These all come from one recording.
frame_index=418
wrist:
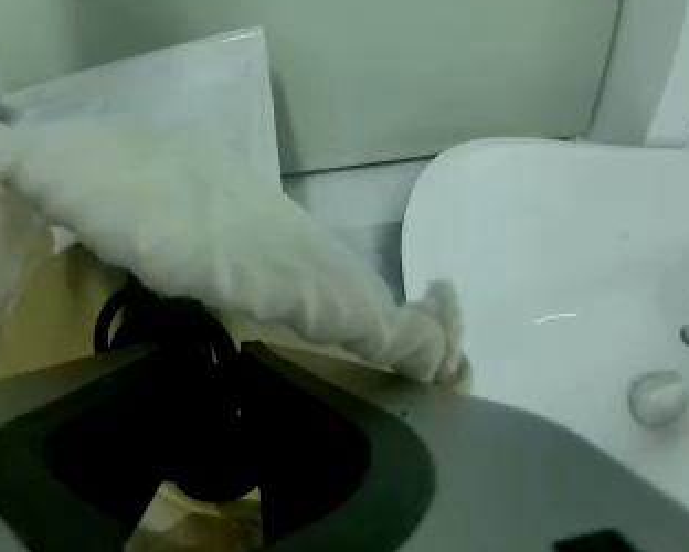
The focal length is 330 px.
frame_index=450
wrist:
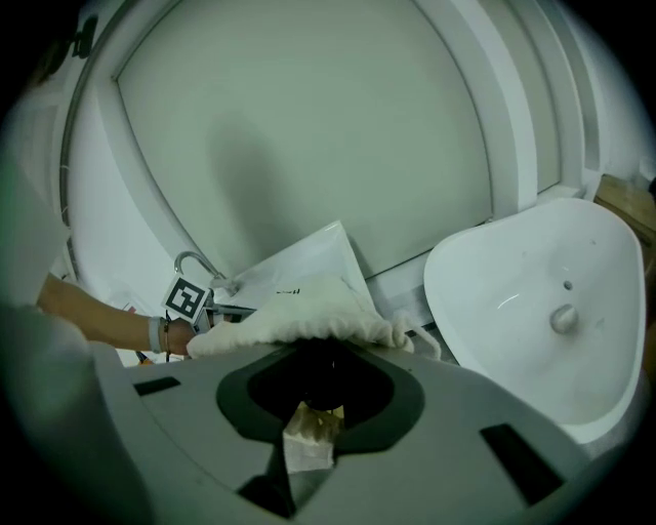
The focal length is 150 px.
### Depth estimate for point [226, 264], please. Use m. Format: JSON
{"estimate_m": 0.750}

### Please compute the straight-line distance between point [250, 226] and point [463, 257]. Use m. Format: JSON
{"estimate_m": 0.873}

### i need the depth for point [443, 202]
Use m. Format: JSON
{"estimate_m": 0.583}

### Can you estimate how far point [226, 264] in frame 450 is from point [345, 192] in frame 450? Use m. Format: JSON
{"estimate_m": 0.704}

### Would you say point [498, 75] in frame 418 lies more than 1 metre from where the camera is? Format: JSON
{"estimate": false}

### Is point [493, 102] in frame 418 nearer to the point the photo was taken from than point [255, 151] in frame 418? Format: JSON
{"estimate": false}

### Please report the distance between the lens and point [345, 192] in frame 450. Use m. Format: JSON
{"estimate_m": 0.580}

